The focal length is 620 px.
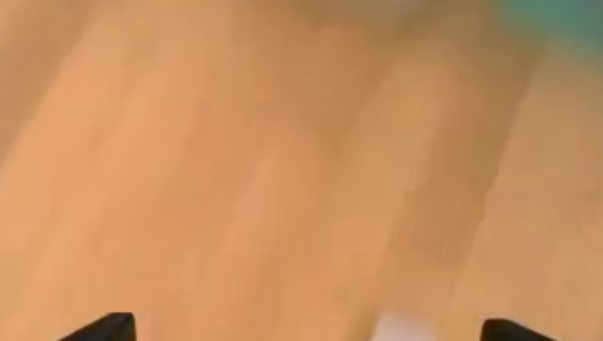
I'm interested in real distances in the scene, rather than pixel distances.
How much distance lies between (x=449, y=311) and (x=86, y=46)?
28.4 cm

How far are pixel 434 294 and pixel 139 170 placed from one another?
0.195 metres

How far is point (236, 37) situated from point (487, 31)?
0.175 meters

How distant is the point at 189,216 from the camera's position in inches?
14.54

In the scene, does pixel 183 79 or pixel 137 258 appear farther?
pixel 183 79

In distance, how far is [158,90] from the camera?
15.59 inches

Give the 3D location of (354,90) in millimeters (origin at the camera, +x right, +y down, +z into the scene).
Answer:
(34, -52, 418)

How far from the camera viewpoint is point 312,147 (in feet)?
1.308

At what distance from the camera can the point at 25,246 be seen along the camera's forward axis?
34.6 centimetres

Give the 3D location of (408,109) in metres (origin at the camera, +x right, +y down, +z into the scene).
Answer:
(0.069, -0.039, 0.419)

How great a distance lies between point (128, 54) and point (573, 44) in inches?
12.06

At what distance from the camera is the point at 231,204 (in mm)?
376

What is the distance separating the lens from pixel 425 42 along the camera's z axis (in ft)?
1.442

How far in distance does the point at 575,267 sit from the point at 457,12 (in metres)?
0.190

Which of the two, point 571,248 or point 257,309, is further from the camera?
point 571,248

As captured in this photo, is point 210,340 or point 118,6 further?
point 118,6

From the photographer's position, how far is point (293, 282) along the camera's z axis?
0.365 meters

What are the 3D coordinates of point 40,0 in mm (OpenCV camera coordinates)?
(-173, -112, 406)

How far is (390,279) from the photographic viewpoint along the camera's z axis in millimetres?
375

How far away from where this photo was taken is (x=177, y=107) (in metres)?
0.394

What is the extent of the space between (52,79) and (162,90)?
0.231 ft
